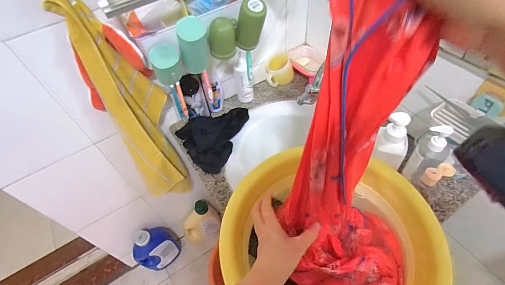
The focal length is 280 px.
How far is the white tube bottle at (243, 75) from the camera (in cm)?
88.3
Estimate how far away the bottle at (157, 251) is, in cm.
127.4
